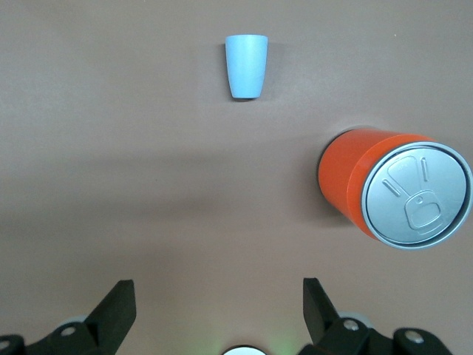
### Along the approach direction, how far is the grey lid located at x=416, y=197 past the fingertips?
24.8 cm forward.

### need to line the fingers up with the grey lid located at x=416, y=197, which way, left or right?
Confirmed: right.

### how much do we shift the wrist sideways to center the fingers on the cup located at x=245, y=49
It's 2.7 cm to the right.

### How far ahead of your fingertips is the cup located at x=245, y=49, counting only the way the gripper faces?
About 36.5 cm along the axis.

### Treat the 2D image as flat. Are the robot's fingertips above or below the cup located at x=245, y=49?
The robot's fingertips appear below the cup located at x=245, y=49 in the 2D image.

